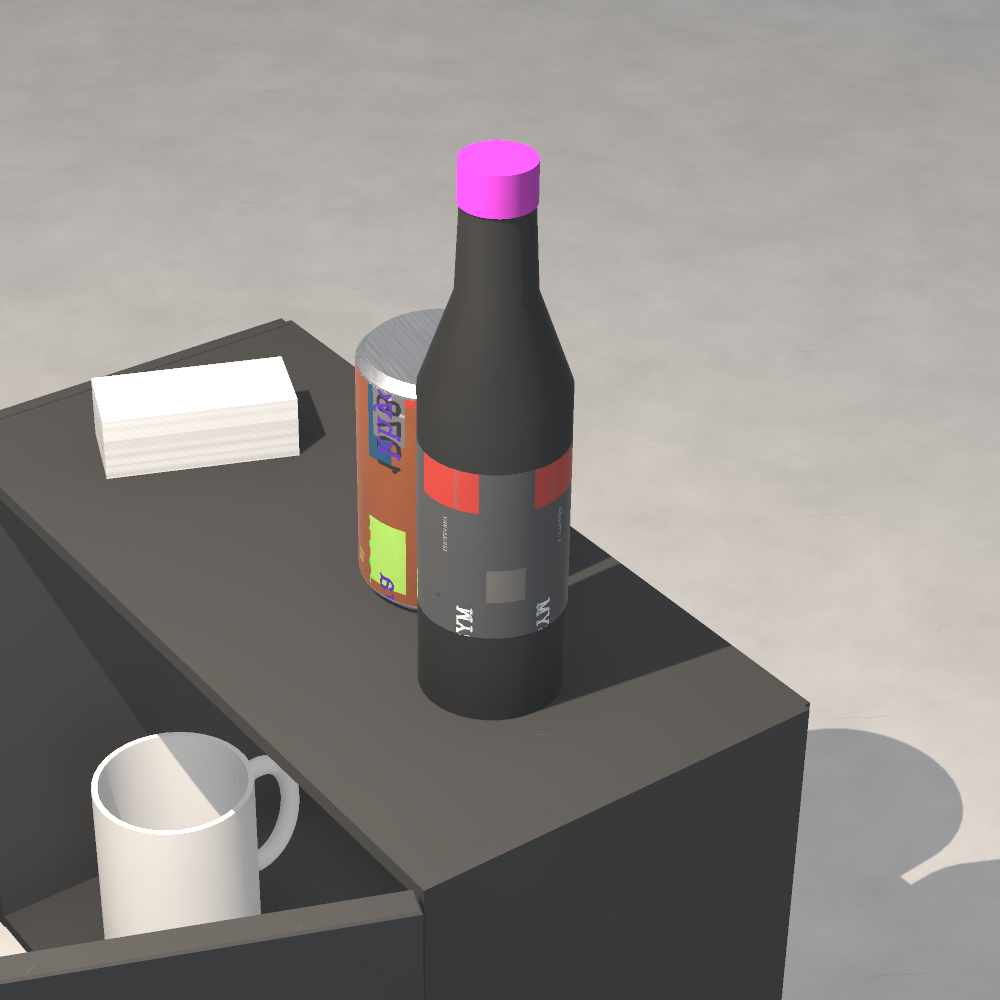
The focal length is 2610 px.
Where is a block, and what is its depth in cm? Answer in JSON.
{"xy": [195, 417], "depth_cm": 118.0}
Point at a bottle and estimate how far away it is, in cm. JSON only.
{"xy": [494, 459], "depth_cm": 97.3}
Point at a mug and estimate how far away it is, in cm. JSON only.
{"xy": [189, 859], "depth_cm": 128.2}
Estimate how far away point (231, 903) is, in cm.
131.2
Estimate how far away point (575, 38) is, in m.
2.39
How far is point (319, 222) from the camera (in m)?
2.07
